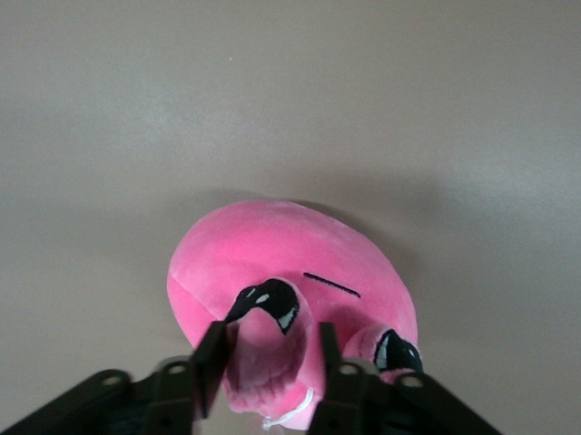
range offset the point at (x=364, y=104) behind the point at (x=283, y=415): 0.099 m
true distance the point at (x=235, y=98) to the point at (x=283, y=415): 0.244 m
camera range gap the point at (x=390, y=42) over the point at (x=305, y=328): 0.132 m
camera range to the point at (x=235, y=98): 0.302 m
the point at (x=232, y=177) distance from lens: 0.314 m
